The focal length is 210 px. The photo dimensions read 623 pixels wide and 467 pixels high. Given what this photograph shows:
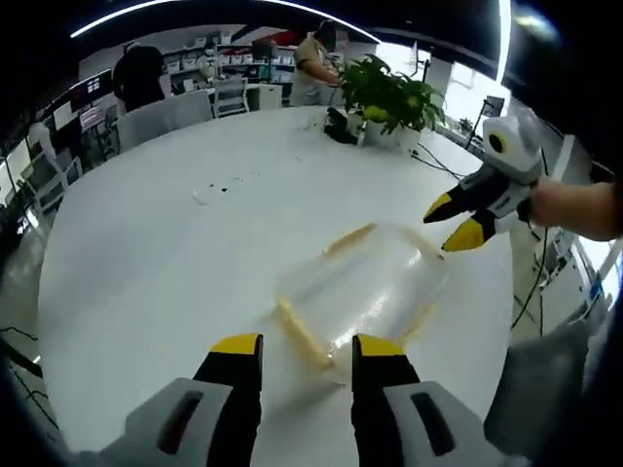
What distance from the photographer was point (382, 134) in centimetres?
58.5

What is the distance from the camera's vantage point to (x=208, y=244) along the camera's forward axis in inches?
10.55

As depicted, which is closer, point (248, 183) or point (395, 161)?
point (248, 183)

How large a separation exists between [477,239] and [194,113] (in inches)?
41.15

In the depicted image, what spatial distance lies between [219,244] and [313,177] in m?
0.247

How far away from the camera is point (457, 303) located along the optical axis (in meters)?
0.246

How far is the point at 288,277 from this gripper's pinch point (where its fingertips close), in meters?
0.127

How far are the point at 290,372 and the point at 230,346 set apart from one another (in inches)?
4.61

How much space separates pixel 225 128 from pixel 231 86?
250.5 cm

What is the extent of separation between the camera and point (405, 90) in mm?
448

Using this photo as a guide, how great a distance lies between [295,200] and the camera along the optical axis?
1.169ft

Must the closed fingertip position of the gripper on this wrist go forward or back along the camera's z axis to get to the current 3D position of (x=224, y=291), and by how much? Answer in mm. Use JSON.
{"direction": "forward", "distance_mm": 100}

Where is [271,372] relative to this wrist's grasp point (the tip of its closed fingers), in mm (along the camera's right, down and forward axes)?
(-33, 78, 46)

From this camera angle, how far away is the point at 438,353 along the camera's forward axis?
192 millimetres

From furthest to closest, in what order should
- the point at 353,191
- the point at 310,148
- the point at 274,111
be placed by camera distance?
the point at 274,111
the point at 310,148
the point at 353,191

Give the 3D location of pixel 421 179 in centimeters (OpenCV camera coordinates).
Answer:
(32.9, -17.9, 51.4)

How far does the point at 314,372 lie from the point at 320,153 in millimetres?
504

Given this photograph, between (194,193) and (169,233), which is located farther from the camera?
(194,193)

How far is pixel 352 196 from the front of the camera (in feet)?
1.284

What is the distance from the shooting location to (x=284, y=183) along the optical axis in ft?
1.289

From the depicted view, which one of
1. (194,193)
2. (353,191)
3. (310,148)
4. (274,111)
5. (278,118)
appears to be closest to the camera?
(194,193)

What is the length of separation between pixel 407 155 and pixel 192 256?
698 mm

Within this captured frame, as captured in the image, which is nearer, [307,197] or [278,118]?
[307,197]

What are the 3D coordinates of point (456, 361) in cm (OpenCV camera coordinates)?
(19.5, 15.8, 18.2)

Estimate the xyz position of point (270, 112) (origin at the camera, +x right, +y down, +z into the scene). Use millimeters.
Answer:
(-181, -618, 837)

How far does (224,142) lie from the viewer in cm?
52.9

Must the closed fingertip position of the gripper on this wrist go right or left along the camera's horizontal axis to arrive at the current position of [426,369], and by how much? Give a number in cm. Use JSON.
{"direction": "right", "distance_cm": 14.4}
